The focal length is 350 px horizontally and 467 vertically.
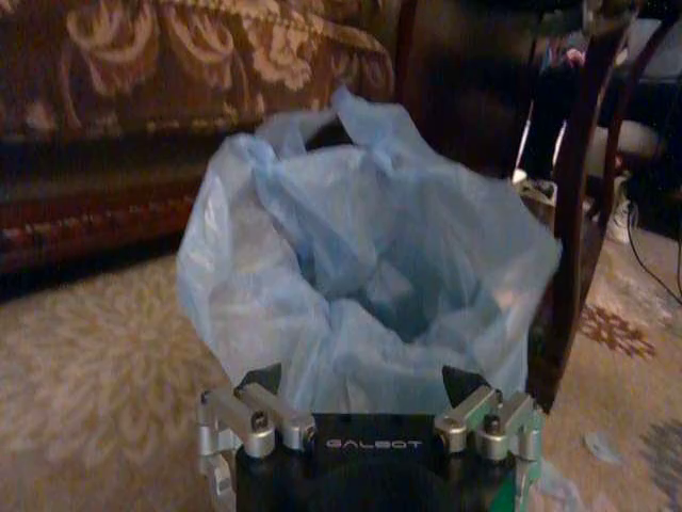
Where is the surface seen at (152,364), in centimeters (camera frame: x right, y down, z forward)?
(-33.2, 13.4, 59.5)

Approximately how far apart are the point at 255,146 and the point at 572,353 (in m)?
0.83

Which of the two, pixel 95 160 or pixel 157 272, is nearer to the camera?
pixel 95 160

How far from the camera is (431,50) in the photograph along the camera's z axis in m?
0.79

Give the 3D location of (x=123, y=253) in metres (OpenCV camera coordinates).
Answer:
(-0.543, -0.013, 0.843)

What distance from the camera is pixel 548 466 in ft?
1.78

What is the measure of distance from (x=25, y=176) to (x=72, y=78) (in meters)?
0.17

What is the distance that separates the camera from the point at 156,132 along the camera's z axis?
2.121 ft

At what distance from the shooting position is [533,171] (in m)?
1.87

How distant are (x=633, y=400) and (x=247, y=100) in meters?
0.95

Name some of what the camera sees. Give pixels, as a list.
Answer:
- film [369, 277]

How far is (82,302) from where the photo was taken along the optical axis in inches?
26.89

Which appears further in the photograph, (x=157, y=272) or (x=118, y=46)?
(x=157, y=272)

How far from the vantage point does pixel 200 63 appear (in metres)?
0.67

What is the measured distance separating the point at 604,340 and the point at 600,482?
0.46m

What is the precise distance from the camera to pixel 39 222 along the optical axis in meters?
0.60

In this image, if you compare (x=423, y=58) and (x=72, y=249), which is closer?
(x=72, y=249)

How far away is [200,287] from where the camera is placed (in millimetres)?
226
